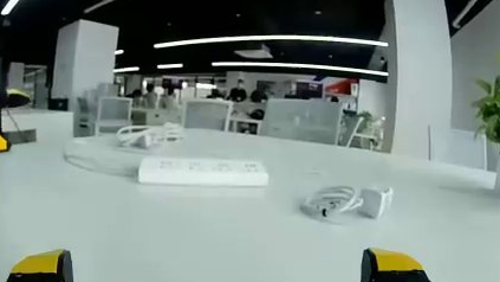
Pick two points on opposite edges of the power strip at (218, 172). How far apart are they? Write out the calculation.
Physical size ≈ 20.6 cm
Edge pixels: (137, 170), (267, 174)
Size in the image = √((267 − 137)² + (174 − 170)²) = 130 px
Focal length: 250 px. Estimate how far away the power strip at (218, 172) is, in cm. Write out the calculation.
Distance from the camera = focal length × physical size / size in the image = 250 × 20.6 / 130 = 39.6 cm
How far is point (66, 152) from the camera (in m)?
0.493
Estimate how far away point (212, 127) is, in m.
2.111
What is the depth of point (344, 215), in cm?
28.5
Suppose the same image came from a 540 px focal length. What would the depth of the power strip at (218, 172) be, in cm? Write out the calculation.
Distance from the camera = focal length × physical size / size in the image = 540 × 20.6 / 130 = 85.6 cm
